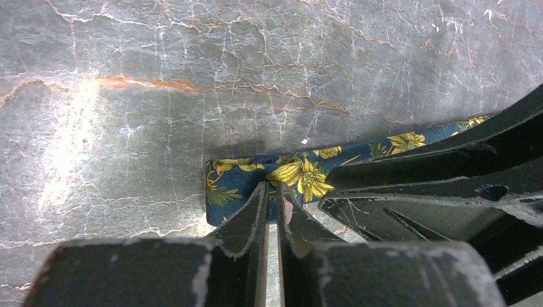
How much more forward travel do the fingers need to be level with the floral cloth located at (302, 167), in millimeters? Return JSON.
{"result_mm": 24}
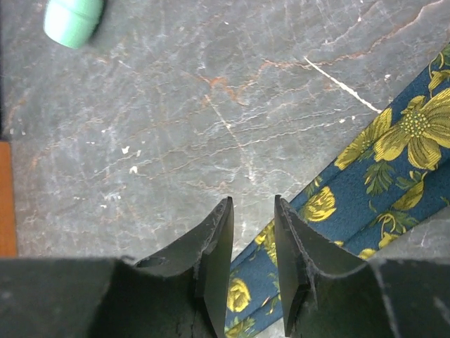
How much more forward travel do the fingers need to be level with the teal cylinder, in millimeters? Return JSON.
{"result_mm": 229}
